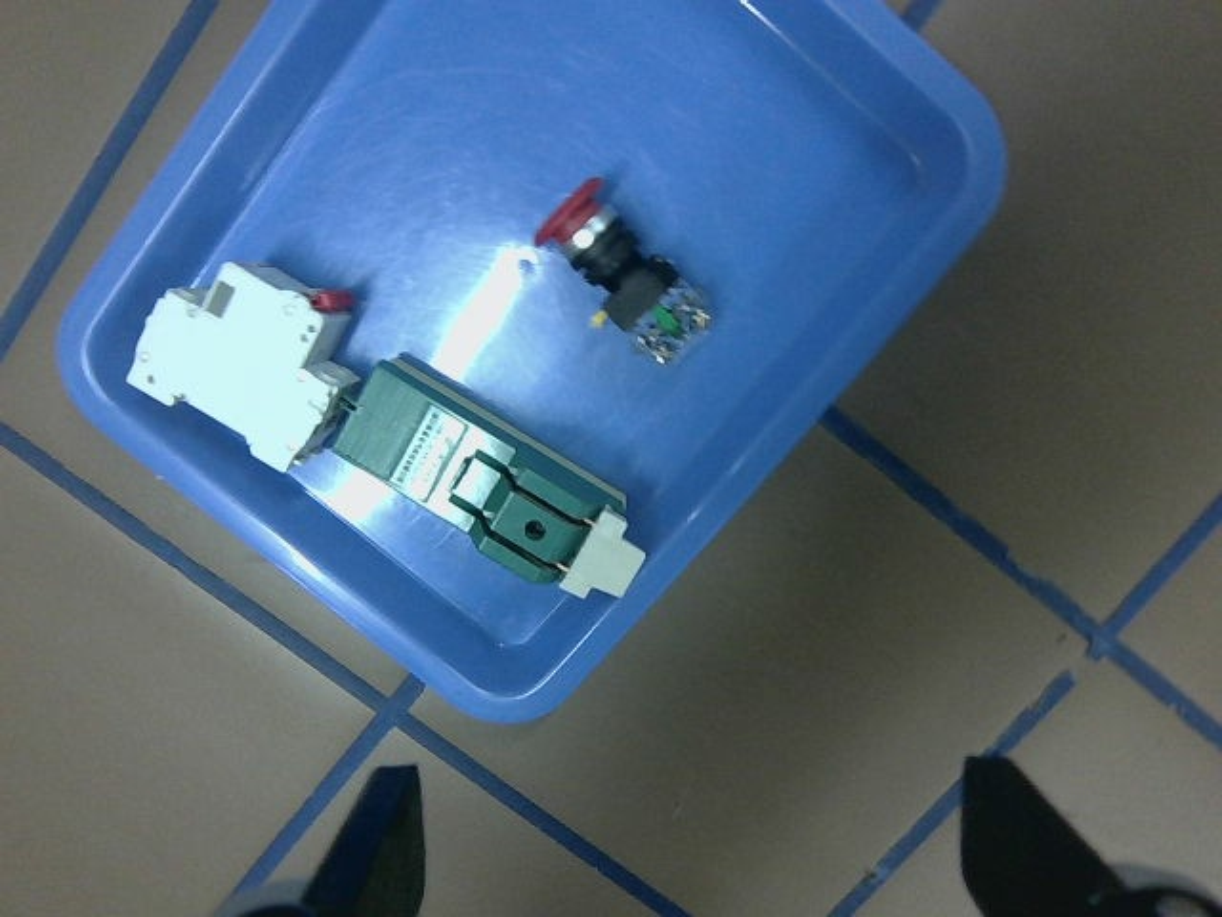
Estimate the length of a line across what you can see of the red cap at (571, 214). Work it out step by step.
Real size: about 3.4 cm
Opposite edges: (540, 246), (602, 183)
Apparent size = sqrt((602 - 540)^2 + (246 - 183)^2) = 88 px
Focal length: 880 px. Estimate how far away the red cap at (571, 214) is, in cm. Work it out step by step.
Depth = focal length * real size / apparent size = 880 * 3.4 / 88 = 34.0 cm
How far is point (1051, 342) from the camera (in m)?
0.376
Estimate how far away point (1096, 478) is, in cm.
39.4
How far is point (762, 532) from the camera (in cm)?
39.3
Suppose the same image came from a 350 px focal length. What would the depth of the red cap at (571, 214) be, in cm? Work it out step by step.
Depth = focal length * real size / apparent size = 350 * 3.4 / 88 = 13.5 cm
